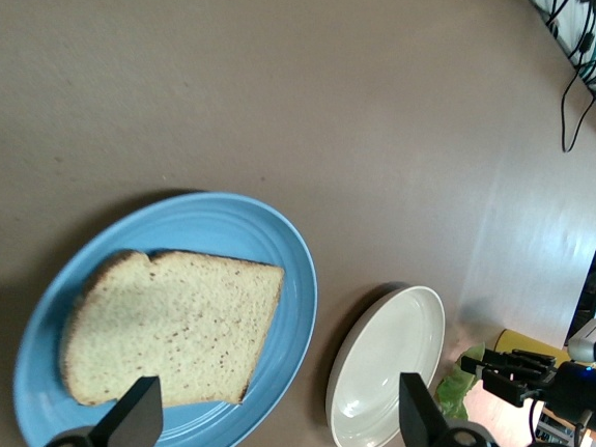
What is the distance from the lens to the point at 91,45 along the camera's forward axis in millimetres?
207

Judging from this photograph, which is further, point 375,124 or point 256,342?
point 375,124

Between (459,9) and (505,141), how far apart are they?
0.214 m

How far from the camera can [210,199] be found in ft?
0.803

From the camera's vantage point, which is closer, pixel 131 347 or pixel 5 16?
pixel 5 16

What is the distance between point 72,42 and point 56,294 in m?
0.126

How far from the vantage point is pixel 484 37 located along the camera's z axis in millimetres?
456

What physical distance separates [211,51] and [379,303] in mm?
282

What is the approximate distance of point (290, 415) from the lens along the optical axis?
381mm

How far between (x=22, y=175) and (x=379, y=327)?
357mm

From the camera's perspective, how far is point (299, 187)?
321 mm

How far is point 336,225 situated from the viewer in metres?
0.361

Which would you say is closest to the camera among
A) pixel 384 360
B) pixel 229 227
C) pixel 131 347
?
pixel 131 347

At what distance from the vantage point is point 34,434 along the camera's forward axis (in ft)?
0.689

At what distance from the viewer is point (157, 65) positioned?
0.230 m

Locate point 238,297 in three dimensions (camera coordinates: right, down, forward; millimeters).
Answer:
(-42, 53, 287)

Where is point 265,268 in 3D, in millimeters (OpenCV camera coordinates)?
(-24, 33, 299)
